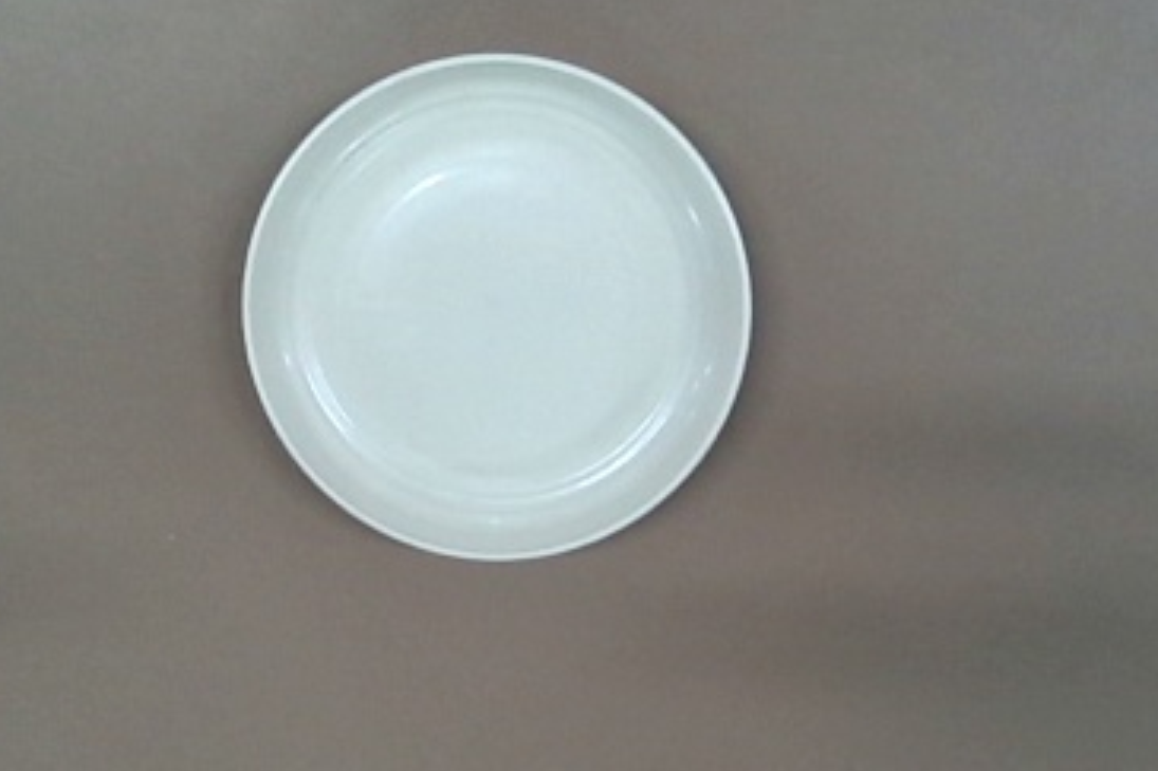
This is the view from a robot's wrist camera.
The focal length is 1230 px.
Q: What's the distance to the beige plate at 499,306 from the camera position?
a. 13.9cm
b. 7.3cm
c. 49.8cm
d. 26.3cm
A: c
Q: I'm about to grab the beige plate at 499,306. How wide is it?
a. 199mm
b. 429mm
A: a
